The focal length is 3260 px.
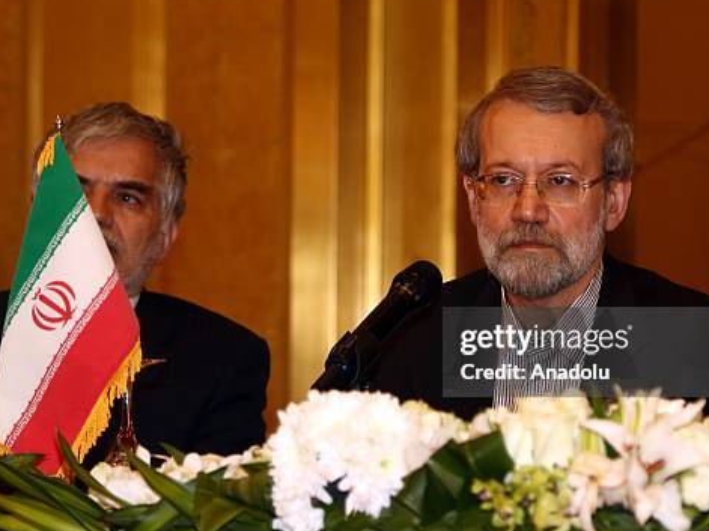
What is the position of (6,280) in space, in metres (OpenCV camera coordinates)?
(-0.86, 0.04, 8.07)

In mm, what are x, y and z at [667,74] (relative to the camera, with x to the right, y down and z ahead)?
(754, -460, 7839)

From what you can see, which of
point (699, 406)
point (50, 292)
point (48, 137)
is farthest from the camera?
point (48, 137)

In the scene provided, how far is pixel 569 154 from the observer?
16.9 ft

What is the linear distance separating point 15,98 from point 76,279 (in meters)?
4.09

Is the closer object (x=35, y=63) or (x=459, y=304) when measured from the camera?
(x=459, y=304)

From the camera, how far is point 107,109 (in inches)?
247

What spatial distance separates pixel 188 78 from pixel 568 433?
5452mm

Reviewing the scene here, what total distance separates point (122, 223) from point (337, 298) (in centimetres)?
184

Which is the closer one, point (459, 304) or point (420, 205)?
point (459, 304)

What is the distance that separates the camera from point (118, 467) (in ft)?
10.4

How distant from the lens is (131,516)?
9.62 ft

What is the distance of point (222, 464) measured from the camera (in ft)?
9.87

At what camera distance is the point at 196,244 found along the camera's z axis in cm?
802

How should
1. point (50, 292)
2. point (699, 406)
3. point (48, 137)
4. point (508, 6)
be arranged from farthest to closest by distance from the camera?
point (508, 6)
point (48, 137)
point (50, 292)
point (699, 406)

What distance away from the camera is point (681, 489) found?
8.58 feet

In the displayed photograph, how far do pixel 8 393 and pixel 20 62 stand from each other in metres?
4.11

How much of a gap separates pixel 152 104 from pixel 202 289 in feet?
1.56

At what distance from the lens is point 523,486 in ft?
8.57

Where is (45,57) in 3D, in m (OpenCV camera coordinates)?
(-0.78, -0.52, 8.20)

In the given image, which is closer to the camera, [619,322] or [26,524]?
[26,524]

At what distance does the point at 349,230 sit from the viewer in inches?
311

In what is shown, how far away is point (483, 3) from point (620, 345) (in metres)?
2.80
